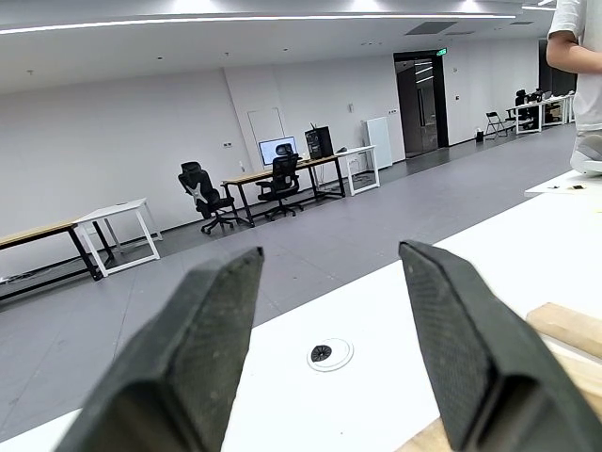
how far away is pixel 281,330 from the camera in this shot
It's roughly 45.2 centimetres from the lens.
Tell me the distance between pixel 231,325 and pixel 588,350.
Close to 36.7 centimetres.
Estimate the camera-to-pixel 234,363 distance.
Pixel 234,363 sits about 7.7 centimetres away.
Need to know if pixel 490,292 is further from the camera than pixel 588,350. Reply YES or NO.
NO.
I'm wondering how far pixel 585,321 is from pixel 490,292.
My estimate is 36.1 centimetres.
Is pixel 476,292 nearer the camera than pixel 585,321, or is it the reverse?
Closer: pixel 476,292
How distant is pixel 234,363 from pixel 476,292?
Looks like 6.3 centimetres.
